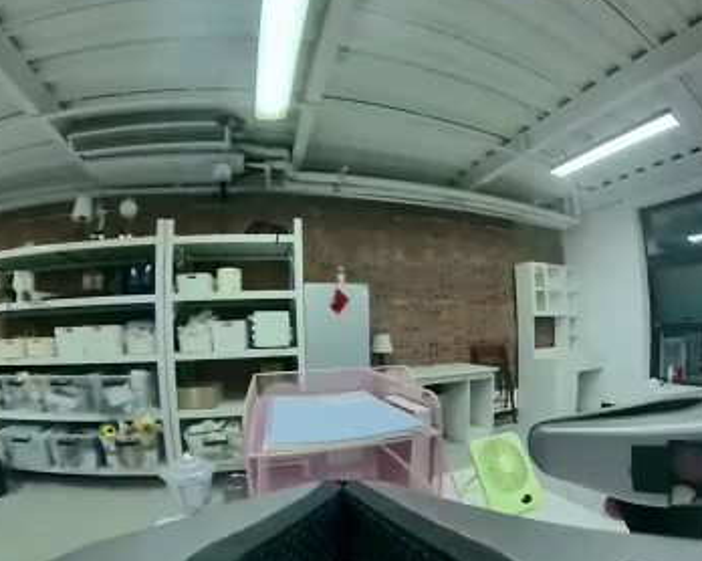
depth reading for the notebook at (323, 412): 0.4 m
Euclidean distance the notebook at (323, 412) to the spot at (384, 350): 2.4 m
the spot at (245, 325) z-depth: 2.1 m
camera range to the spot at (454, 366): 3.0 m
